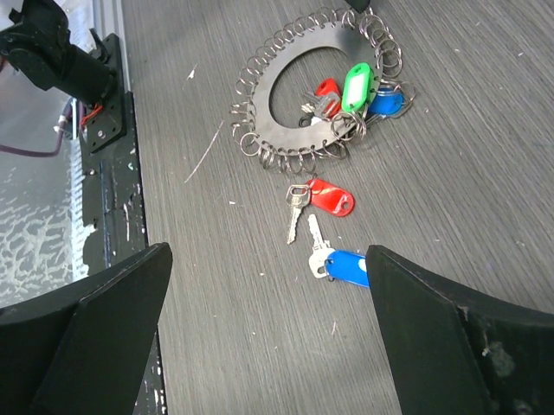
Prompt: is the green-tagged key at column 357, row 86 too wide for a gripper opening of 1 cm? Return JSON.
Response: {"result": true}

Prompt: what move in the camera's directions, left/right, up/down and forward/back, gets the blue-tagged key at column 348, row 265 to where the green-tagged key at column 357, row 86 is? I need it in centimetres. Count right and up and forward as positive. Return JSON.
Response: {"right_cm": 1.1, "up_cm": 14.3, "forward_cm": 1.8}

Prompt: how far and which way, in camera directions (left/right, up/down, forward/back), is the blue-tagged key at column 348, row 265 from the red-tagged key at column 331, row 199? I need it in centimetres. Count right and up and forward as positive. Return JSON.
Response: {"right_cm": 0.9, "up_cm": -5.1, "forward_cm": -2.2}

